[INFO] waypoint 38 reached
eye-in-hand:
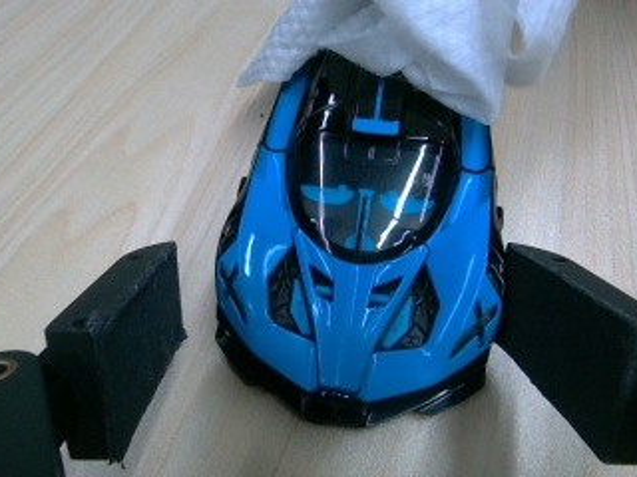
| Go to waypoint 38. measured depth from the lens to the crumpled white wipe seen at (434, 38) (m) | 0.09 |
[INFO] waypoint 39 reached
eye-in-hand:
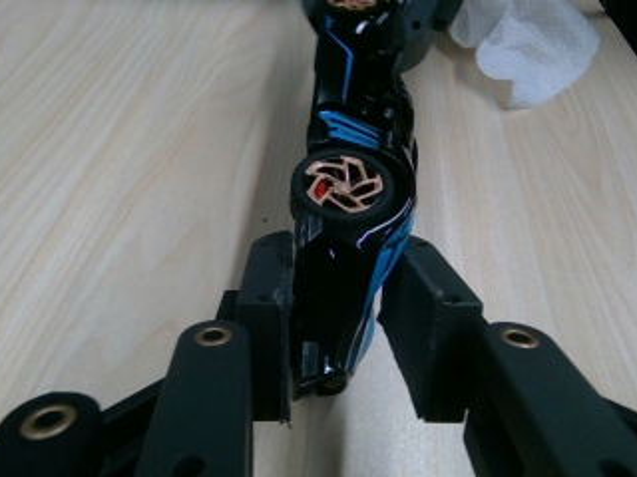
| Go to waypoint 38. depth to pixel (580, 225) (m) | 0.13 |
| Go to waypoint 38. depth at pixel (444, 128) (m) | 0.10 |
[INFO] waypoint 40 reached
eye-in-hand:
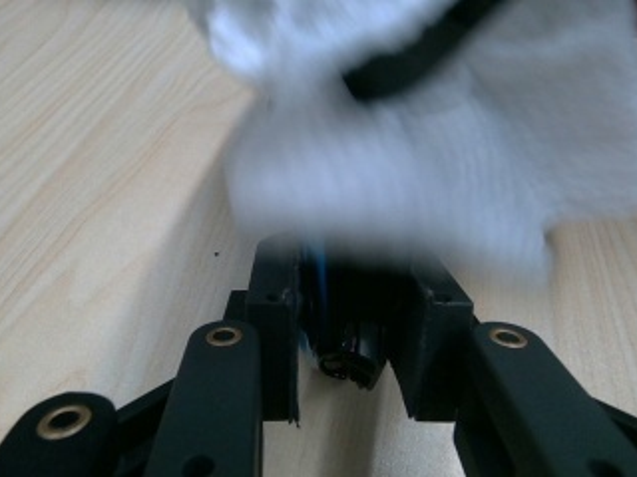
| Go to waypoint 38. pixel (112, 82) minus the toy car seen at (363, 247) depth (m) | 0.08 |
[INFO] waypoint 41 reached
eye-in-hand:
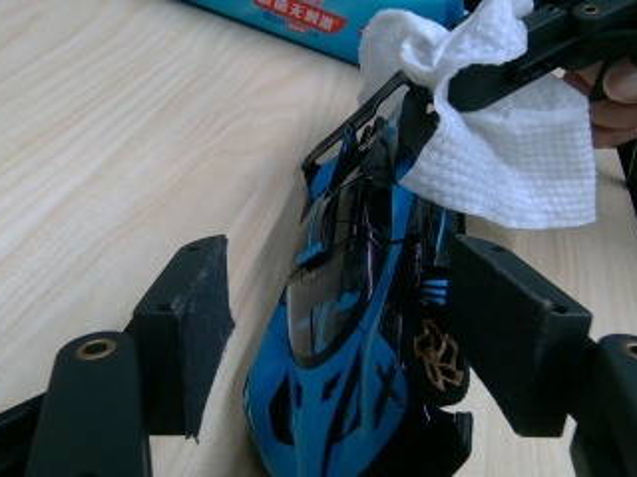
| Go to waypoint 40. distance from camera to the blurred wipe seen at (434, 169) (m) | 0.09 |
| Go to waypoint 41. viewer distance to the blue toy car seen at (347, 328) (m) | 0.10 |
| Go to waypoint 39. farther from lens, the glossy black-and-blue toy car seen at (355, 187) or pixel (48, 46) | pixel (48, 46) |
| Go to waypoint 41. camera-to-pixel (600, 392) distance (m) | 0.06 |
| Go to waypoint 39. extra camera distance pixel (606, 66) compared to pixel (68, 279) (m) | 0.13 |
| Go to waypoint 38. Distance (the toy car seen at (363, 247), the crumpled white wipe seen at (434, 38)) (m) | 0.04 |
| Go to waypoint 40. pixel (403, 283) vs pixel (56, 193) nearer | pixel (403, 283) |
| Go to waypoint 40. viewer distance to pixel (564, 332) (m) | 0.13 |
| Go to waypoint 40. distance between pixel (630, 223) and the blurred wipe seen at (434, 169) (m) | 0.11 |
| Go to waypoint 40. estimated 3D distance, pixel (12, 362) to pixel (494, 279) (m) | 0.15 |
